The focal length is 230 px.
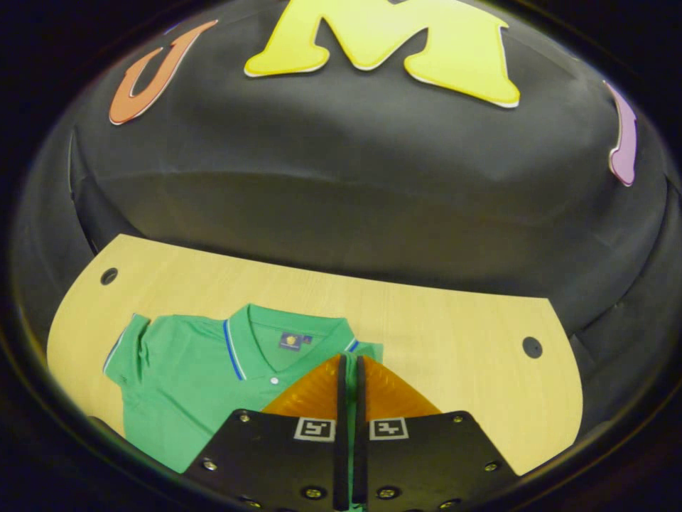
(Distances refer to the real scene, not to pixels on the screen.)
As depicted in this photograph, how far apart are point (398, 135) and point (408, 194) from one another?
0.09 m

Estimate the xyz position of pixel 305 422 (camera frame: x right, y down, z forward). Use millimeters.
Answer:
(-14, 67, 61)

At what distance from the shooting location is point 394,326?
30.9 centimetres

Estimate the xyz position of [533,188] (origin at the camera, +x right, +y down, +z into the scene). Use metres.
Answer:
(0.275, -0.115, 0.226)

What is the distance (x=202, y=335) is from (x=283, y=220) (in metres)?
0.22

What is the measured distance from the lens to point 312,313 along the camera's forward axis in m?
0.32

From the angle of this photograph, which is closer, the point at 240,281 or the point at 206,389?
the point at 206,389

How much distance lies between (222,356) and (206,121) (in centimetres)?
35.7

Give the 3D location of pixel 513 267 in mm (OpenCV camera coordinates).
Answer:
(325, 21, 341)

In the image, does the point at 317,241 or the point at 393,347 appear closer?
the point at 393,347

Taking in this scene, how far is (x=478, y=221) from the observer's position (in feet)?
0.94

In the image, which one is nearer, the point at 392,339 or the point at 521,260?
the point at 392,339

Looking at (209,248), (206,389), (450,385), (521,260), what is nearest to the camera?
(206,389)

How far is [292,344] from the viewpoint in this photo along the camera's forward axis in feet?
0.86

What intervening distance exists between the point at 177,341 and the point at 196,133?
0.33 metres

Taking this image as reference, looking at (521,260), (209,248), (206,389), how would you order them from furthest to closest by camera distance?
(209,248) → (521,260) → (206,389)

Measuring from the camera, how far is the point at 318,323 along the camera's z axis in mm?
293

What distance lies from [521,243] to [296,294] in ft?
1.28

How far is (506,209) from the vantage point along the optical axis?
10.34 inches

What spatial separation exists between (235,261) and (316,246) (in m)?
0.16

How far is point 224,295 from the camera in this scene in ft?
1.04

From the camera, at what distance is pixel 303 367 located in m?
0.23

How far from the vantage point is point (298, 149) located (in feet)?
0.83
